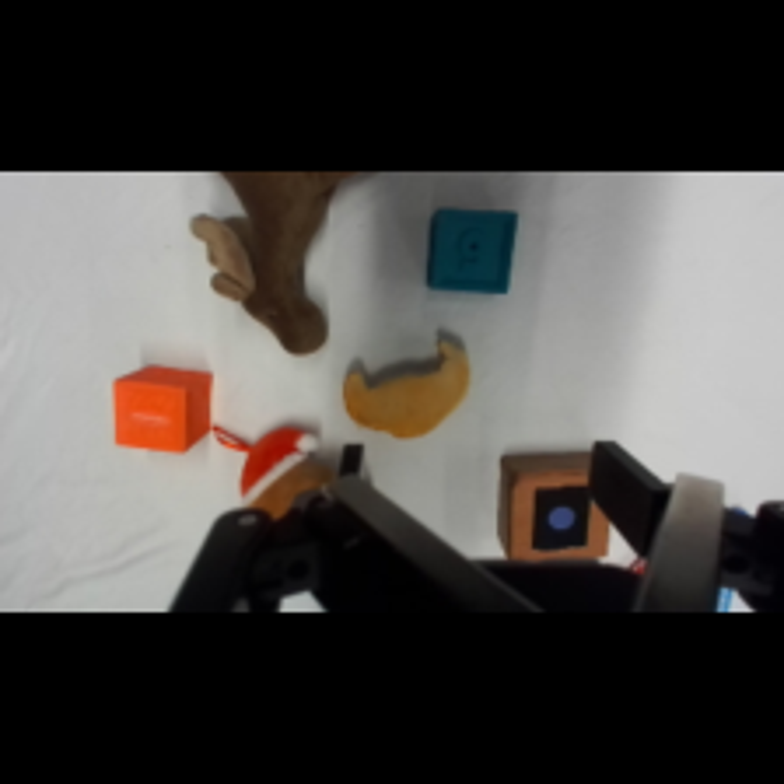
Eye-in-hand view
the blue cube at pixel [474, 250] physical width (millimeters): 60
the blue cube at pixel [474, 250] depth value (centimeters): 30
